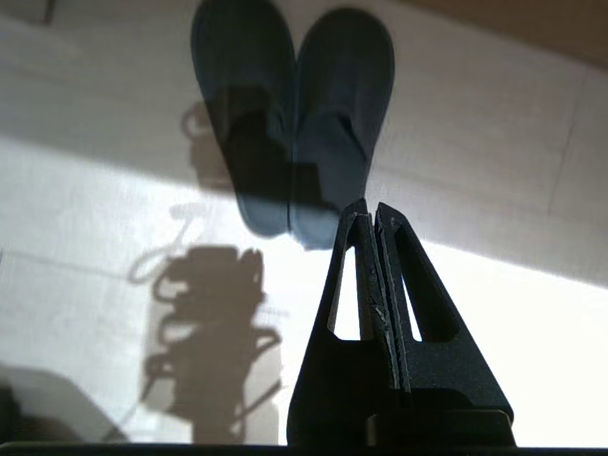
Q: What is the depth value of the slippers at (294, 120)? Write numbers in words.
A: forty-five centimetres
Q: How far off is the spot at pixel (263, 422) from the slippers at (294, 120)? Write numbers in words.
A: thirty-six centimetres
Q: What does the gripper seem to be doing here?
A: It seems to be reaching toward a pair of dark slippers, maybe to pick up or move them, but nothing is gripped yet.
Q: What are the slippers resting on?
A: They're on a pale floor that looks like wood planks.
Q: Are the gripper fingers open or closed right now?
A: They look closed, or very nearly so, with the tips almost touching.
